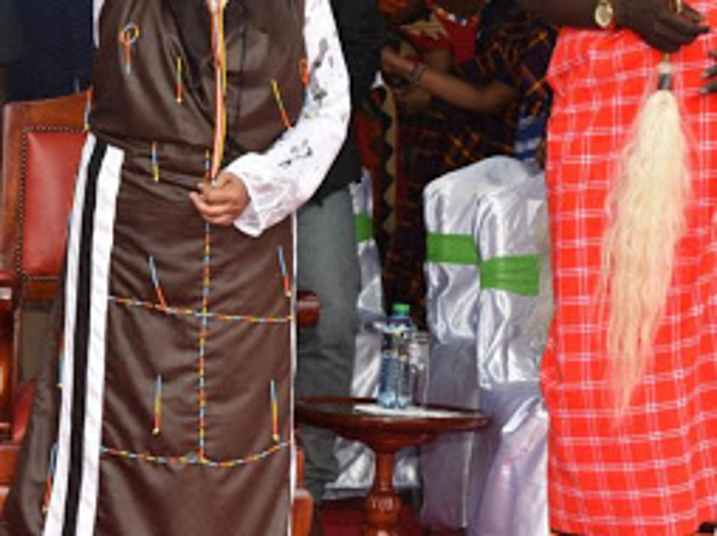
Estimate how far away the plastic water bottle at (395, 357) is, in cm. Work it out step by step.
Edge pixels: (401, 303), (393, 409)
True size ≈ 26.1 cm
Apparent size = √((401 − 393)² + (409 − 303)²) = 106 px
Focal length ≈ 2070 px
Depth = focal length × true size / apparent size = 2070 × 26.1 / 106 = 509.7 cm
